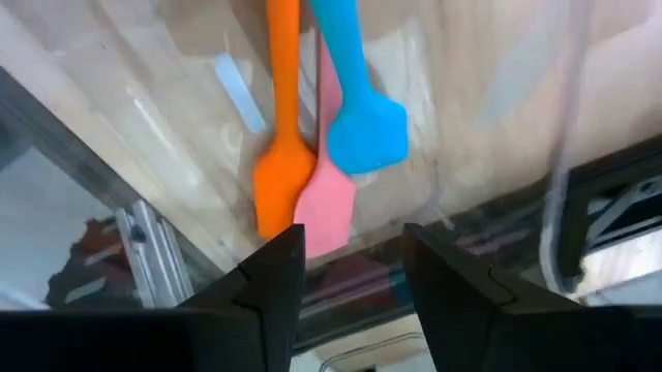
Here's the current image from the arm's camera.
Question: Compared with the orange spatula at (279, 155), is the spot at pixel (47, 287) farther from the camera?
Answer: yep

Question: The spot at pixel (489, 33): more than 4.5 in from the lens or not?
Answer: yep

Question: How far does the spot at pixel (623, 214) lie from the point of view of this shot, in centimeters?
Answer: 22.3 cm

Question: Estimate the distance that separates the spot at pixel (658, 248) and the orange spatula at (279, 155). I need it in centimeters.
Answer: 32.7 cm

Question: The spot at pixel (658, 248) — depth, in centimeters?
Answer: 28.1 cm

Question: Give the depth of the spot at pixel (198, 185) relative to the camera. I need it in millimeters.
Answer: 185 mm

